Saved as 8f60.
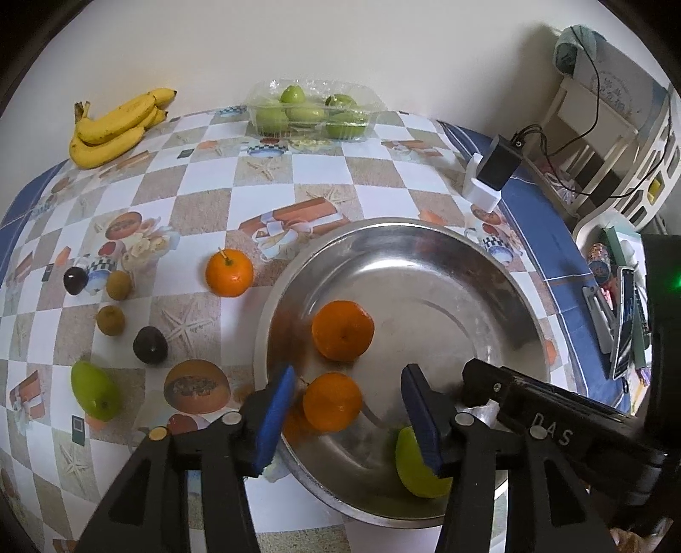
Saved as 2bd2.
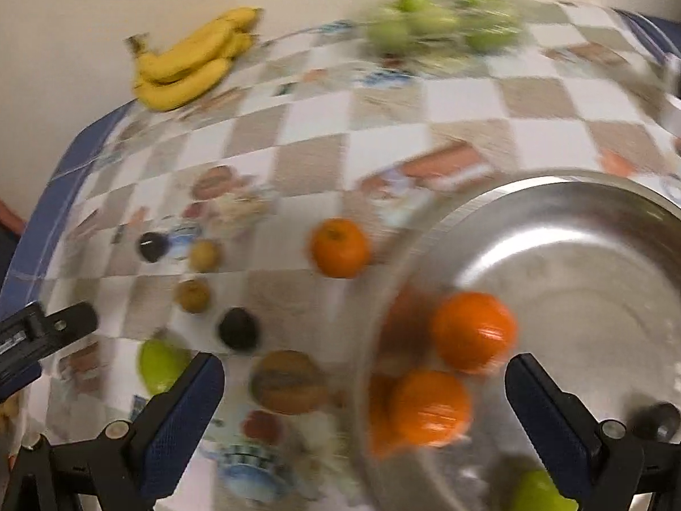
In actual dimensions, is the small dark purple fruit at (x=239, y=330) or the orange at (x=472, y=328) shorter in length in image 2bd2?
the small dark purple fruit
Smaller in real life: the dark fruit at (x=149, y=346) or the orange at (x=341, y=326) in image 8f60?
the dark fruit
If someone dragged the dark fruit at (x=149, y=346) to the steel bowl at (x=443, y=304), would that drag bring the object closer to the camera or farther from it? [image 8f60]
farther
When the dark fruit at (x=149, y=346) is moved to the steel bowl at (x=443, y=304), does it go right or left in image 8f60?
right
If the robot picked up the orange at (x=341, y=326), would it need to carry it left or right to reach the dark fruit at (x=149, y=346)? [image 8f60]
left
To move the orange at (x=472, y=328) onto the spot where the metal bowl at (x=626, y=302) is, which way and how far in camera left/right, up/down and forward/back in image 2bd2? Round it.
10 cm to the right; 1 cm up; 1 cm forward
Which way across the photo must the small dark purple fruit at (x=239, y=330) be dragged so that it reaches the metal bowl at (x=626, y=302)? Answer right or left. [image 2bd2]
right
